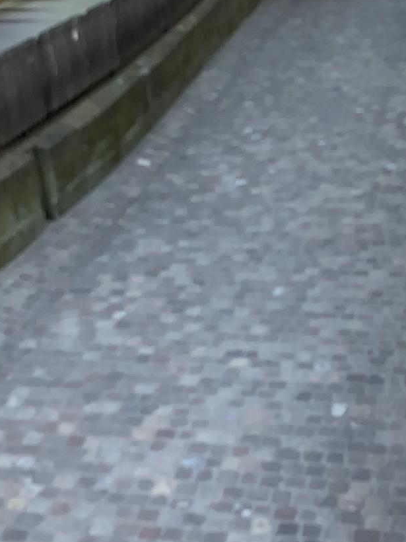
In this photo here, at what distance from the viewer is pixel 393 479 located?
4.44 meters

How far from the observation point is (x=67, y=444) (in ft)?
16.1

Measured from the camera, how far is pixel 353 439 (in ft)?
15.6

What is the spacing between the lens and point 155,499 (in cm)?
446
